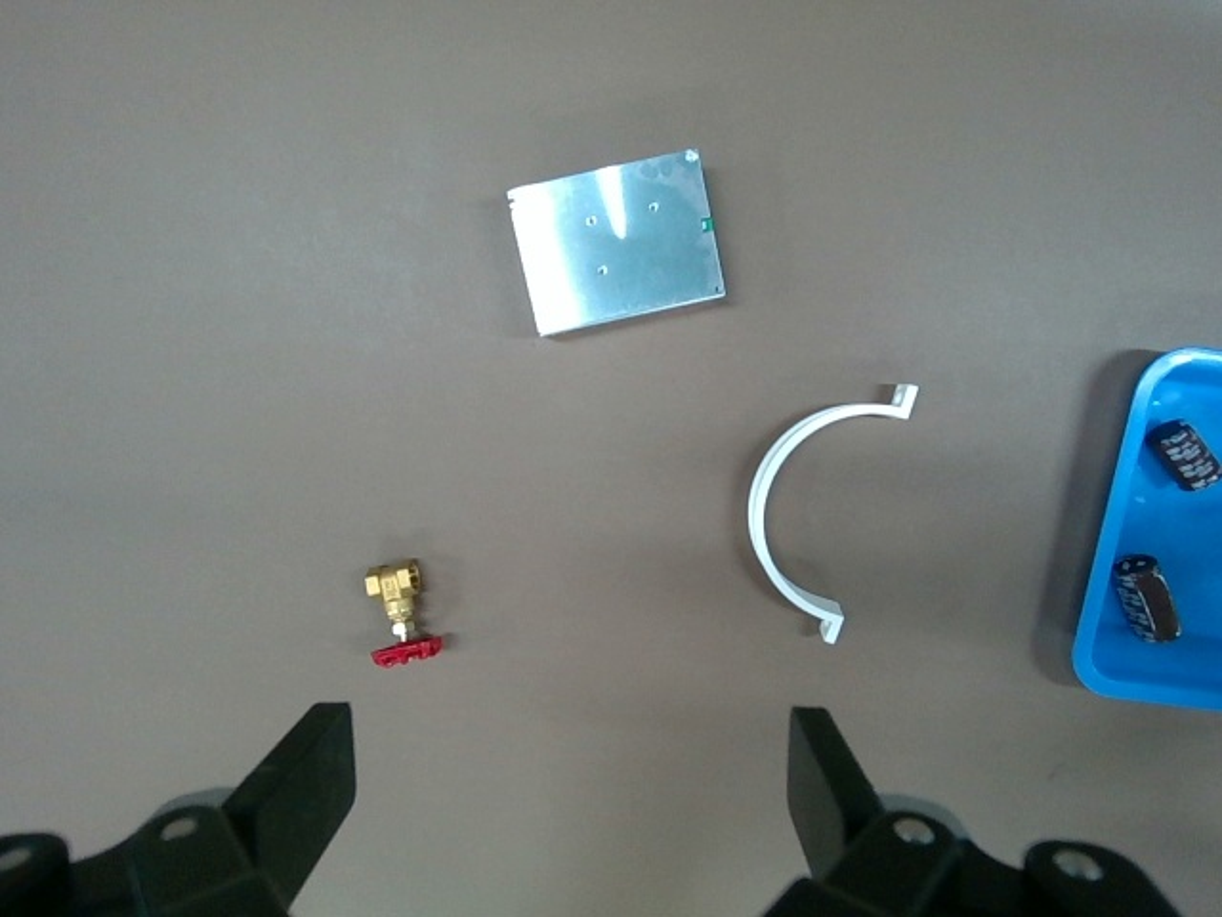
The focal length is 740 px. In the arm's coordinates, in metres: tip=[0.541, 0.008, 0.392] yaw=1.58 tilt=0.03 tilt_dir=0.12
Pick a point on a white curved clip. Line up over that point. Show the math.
White curved clip: pixel (825, 610)
Going straight down, the gripper lands at: (602, 486)
Offset right in the image ≈ 0.164 m
Offset up in the image ≈ -0.094 m
Image right, in the arm's axes = (cos(yaw), sin(yaw)) = (cos(1.58), sin(1.58)) = (-0.009, 1.000)
Image up, in the arm's axes = (-sin(yaw), cos(yaw)) = (-1.000, -0.009)
Move = offset right × image right + offset up × image up = 0.164 × (-0.009, 1.000) + (-0.094) × (-1.000, -0.009) = (0.093, 0.165) m
Target = tip + move = (0.541, 0.008) + (0.093, 0.165) = (0.634, 0.173) m
Distance to move = √(0.093² + 0.165²) = 0.189 m
Already lined up (within 0.02 m)? 0.189 ≥ 0.02, so no
